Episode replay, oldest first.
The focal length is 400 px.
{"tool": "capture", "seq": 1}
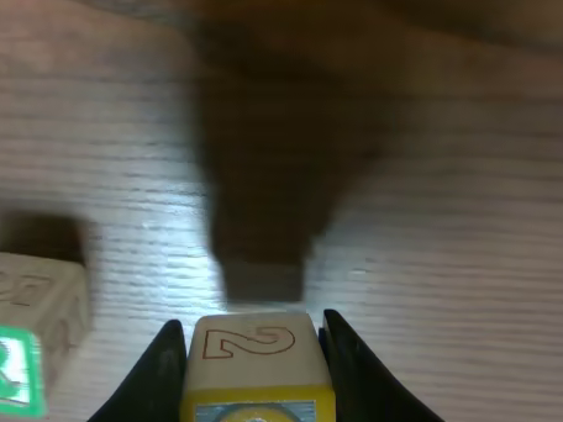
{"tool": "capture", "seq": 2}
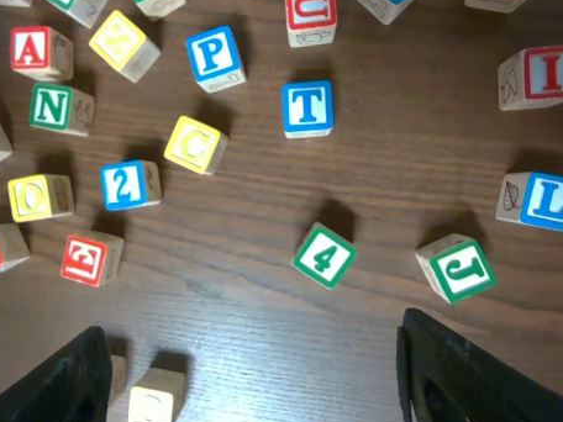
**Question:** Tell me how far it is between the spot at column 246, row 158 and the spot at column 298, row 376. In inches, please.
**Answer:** approx. 6.2in

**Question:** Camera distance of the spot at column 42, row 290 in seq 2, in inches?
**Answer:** approx. 11.6in

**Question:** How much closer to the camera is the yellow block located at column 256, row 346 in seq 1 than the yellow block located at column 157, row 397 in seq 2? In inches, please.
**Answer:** 6.9in

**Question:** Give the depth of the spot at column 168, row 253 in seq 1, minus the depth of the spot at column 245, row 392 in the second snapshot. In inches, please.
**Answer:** -6.9in

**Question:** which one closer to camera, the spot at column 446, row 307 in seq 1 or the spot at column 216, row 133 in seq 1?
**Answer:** the spot at column 216, row 133 in seq 1

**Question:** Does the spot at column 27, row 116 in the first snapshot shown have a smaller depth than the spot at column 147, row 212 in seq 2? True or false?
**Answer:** true

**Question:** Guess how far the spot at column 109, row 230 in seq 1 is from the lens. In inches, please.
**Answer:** approx. 4.4in

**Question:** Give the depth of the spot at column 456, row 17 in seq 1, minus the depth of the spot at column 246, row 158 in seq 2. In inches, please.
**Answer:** -7.4in

